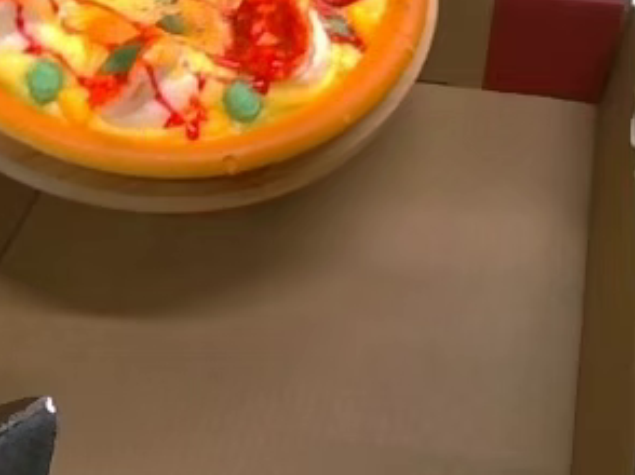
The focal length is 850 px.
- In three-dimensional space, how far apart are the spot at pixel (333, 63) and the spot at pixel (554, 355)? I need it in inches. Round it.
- 4 inches
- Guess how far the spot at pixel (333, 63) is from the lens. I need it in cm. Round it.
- 27 centimeters
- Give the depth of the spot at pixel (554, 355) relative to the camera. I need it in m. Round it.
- 0.27 meters
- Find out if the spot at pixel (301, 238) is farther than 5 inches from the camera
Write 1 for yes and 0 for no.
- 1
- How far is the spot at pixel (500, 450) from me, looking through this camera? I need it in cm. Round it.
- 25 centimeters
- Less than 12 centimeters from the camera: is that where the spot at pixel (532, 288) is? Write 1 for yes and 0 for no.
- 0
